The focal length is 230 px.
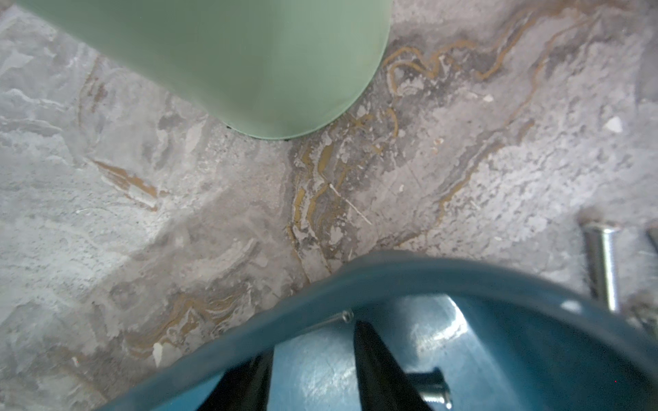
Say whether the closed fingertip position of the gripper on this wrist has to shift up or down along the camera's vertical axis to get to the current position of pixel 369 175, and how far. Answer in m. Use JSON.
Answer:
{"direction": "up", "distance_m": 0.063}

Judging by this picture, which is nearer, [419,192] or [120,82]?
[419,192]

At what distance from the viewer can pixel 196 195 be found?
0.126 m

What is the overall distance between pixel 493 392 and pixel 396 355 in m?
0.040

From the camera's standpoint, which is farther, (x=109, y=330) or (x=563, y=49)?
(x=109, y=330)

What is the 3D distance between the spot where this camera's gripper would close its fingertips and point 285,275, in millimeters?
32

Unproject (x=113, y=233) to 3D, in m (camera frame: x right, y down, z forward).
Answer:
(-0.120, 0.017, 0.137)

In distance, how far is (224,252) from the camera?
12.3 cm

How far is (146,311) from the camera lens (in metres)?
0.134

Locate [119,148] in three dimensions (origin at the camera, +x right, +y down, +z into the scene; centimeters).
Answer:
(-11.5, -3.0, 13.5)

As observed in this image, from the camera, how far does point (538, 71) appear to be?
9.5cm

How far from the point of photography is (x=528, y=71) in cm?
9.6

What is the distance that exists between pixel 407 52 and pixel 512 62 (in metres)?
0.043

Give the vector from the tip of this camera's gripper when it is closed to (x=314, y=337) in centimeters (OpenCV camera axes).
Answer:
(-0.2, 1.1, 1.8)

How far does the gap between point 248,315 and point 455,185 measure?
0.117m

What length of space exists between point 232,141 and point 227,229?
4.4 cm

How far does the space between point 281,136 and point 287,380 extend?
0.371 feet

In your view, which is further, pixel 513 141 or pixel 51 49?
pixel 51 49

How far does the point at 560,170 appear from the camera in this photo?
9.4 centimetres

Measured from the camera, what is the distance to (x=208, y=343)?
12.6cm

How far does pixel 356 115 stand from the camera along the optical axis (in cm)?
10.9

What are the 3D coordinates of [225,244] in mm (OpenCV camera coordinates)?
(-49, 21, 123)

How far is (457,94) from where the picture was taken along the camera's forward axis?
0.101 meters

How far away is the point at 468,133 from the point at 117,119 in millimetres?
187

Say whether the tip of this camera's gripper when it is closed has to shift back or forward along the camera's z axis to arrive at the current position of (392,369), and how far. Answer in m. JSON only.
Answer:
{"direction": "back", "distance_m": 0.029}
